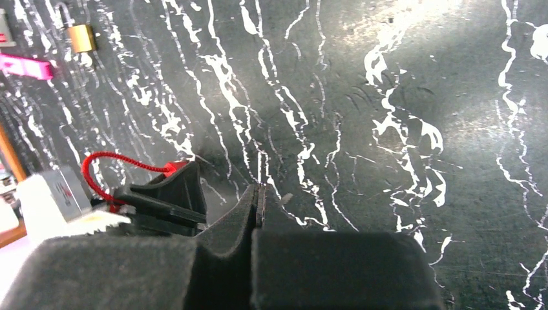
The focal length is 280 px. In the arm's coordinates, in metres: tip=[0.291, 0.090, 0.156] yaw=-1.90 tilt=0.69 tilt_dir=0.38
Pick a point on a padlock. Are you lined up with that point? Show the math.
Padlock: at (81, 33)
Spot straight below the gripper: (334, 128)
Error right in the picture ≈ -0.334 m
Error up in the picture ≈ 0.090 m
Picture right, in the arm's axes = (cos(yaw), sin(yaw)) = (cos(-1.90), sin(-1.90)) = (-0.323, -0.946)
Picture up, in the arm's axes = (-sin(yaw), cos(yaw)) = (0.946, -0.323)
Move = error right × picture right + error up × picture up = -0.334 × (-0.323, -0.946) + 0.090 × (0.946, -0.323) = (0.193, 0.287) m
Goal = tip + move = (0.291, 0.090) + (0.193, 0.287) = (0.484, 0.377) m
Length of the move = √(0.193² + 0.287²) = 0.346 m
Lined up (within 0.02 m)? 0.346 ≥ 0.02, so no
